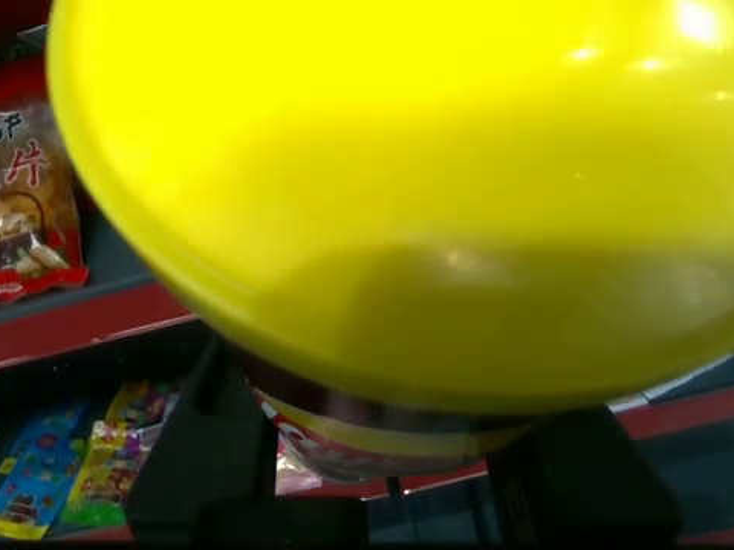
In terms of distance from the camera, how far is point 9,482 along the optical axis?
748mm

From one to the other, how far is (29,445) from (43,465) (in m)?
0.054

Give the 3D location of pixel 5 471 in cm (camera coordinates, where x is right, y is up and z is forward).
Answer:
(-60.3, -32.8, 78.1)

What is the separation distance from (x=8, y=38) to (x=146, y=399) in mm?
565

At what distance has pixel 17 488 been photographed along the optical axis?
2.427 feet

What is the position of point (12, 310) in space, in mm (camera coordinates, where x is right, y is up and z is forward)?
(-323, -33, 432)

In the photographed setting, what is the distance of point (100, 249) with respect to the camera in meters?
0.465

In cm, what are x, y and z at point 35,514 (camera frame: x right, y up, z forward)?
(-50.1, -36.2, 71.1)

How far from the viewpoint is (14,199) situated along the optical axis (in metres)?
0.445

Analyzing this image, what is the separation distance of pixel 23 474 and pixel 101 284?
0.549 m

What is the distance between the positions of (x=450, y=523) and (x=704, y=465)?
19.71 inches

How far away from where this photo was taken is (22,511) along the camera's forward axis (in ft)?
2.346

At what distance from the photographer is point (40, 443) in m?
0.789

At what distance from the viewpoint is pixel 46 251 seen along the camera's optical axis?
1.423 feet

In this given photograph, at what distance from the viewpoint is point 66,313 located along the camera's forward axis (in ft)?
1.392

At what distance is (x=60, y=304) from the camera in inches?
16.70

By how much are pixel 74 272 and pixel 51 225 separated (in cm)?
5.5
